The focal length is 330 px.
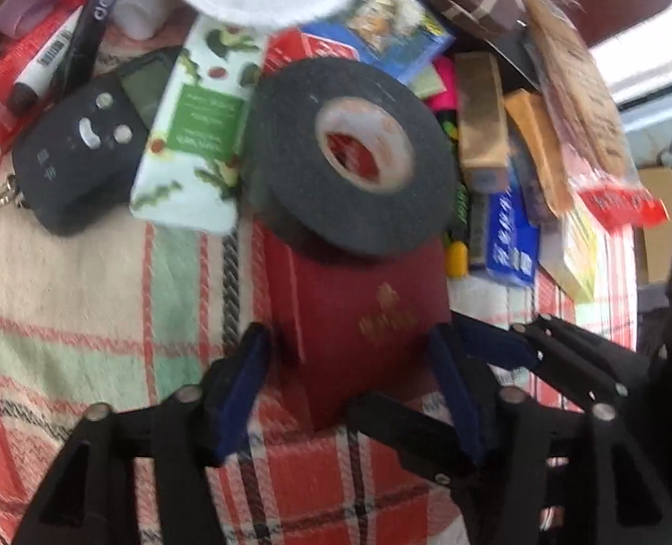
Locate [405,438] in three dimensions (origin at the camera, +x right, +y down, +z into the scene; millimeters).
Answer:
(20, 48, 87)

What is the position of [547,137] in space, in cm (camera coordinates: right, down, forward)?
(13.4, -8.4, 16.8)

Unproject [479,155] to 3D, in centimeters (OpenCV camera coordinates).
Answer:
(7.5, -6.1, 15.5)

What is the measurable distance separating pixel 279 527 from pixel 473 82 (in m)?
0.256

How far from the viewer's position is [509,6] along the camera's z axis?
11.7cm

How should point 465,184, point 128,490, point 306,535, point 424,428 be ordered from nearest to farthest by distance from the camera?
point 128,490, point 424,428, point 306,535, point 465,184

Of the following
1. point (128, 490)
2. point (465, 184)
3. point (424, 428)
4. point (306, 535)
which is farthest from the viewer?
point (465, 184)

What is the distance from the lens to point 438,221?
0.108 metres

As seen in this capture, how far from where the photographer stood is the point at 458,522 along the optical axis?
0.525ft

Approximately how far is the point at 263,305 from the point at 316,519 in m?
0.107

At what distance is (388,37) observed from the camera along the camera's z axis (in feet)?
0.426

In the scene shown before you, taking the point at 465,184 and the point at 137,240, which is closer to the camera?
the point at 137,240

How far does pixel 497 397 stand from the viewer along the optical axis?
0.074 metres

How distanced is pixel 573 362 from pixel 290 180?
0.131m

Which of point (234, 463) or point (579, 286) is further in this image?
point (579, 286)

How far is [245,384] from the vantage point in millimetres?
92

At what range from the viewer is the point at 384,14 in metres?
0.124

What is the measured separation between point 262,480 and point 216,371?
66 millimetres

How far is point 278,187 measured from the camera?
87 millimetres

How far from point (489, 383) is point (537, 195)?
0.513 feet

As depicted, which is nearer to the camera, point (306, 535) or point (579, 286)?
point (306, 535)

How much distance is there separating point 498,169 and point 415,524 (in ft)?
0.679

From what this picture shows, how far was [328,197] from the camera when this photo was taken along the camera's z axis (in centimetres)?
9.3
